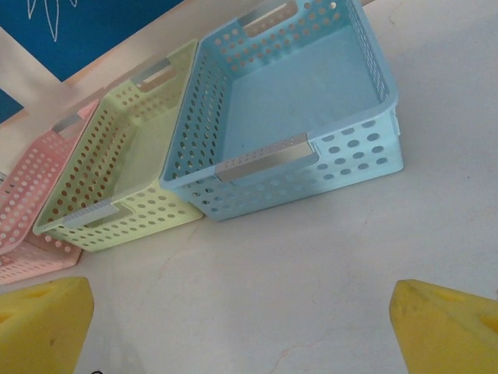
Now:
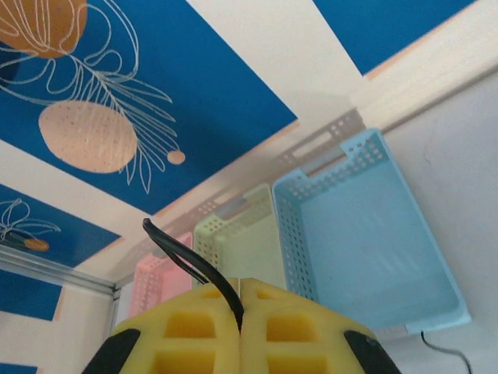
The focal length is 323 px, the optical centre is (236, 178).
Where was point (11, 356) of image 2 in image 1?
out of view
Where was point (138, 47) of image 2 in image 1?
out of view
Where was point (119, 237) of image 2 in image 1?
[21, 109]
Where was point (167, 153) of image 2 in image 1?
out of view
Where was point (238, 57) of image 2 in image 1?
out of view
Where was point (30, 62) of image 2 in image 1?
out of view
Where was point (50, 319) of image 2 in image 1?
out of view
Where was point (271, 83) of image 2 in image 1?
out of view
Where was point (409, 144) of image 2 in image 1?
[375, 12]
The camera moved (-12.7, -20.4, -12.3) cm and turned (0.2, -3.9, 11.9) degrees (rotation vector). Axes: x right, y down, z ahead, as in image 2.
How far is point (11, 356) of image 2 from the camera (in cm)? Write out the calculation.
In image 1: out of view, so can't triangulate
Depth by eye ~ 76.3 cm
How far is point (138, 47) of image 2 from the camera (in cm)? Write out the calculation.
In image 1: out of view, so can't triangulate
Depth by eye ~ 45.9 cm
